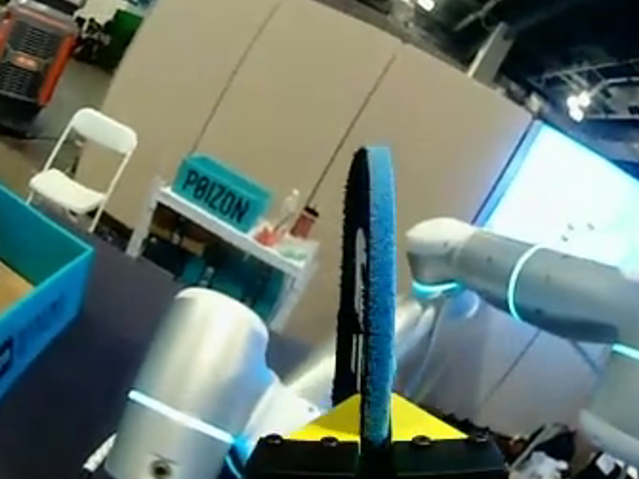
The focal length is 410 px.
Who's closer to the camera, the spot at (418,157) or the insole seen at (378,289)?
The insole seen at (378,289).
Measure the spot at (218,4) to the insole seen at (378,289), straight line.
2.46 m.
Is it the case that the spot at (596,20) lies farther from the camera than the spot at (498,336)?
Yes.
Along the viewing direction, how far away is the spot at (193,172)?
1.64 m.
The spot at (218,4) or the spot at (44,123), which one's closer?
The spot at (218,4).
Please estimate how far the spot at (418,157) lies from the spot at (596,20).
5.56 m.
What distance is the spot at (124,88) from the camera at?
2.14 m.
